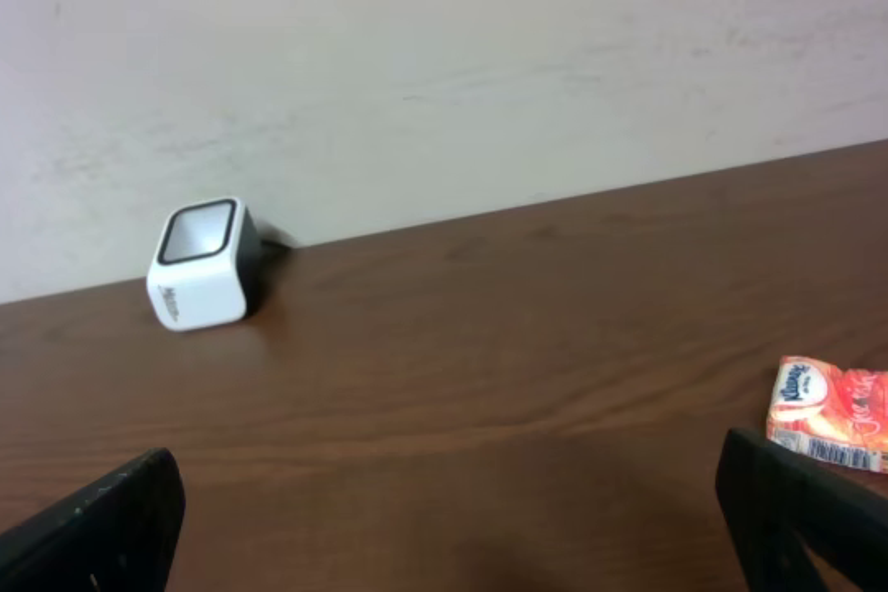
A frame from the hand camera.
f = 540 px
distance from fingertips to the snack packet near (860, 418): 26.1 centimetres
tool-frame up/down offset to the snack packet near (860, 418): 9.0 centimetres down
